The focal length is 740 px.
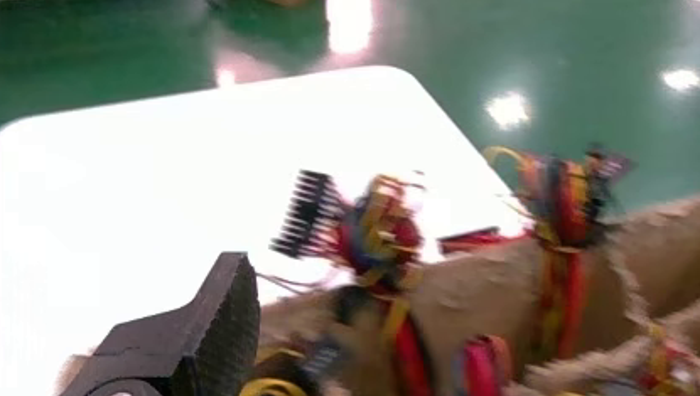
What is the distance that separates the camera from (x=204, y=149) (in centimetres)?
98.8

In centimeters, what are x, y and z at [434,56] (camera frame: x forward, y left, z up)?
(258.9, -30.2, 49.4)

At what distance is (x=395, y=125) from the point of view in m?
1.027

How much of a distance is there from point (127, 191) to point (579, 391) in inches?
27.00

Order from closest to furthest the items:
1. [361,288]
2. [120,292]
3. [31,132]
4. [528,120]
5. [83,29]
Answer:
[361,288] → [120,292] → [31,132] → [528,120] → [83,29]

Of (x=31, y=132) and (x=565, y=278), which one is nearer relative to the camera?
(x=565, y=278)

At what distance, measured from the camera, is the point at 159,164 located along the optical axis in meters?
0.960

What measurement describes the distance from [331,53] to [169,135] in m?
1.662

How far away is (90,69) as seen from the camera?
2492mm

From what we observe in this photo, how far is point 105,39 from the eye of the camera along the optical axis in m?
2.676

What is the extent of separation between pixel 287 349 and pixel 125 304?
1.414ft

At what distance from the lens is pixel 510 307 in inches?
16.70

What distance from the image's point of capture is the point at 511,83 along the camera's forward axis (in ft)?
8.041

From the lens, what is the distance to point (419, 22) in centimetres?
279.3

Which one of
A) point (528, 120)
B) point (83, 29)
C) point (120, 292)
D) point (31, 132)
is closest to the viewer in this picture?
point (120, 292)

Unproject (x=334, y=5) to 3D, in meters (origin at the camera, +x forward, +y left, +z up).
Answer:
(2.934, 0.049, 0.746)

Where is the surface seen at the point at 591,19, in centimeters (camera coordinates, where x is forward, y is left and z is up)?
(281.8, -94.6, 70.0)

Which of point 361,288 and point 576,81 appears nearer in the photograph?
point 361,288

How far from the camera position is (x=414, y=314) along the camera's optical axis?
0.400m

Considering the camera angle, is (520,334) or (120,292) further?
(120,292)

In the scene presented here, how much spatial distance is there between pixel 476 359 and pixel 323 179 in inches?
5.90

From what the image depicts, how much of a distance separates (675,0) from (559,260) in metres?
2.949

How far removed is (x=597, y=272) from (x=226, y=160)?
630 millimetres
